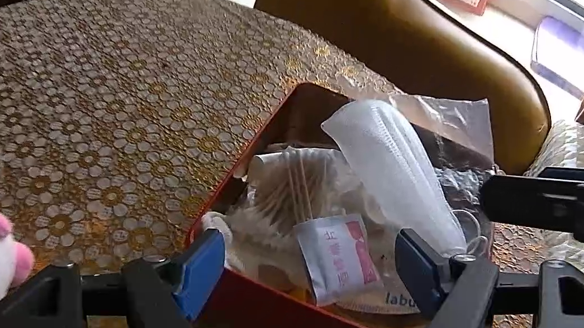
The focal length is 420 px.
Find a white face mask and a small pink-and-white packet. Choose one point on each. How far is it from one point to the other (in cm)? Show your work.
White face mask: pixel (397, 167), depth ≈ 26.5 cm
Small pink-and-white packet: pixel (339, 260), depth ≈ 23.0 cm
Offset across the image ≈ 6.4 cm
Depth offset = 26.5 − 23.0 = 3.5 cm
Total distance = √(offset across the image² + depth offset²) = √(6.4² + 3.5²) = 7.3 cm
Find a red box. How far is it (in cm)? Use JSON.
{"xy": [257, 315], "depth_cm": 23.6}
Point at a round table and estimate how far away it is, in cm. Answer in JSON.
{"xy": [92, 101], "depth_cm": 36.8}
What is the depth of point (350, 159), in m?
0.269
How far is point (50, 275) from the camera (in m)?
0.077
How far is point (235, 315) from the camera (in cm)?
25.0
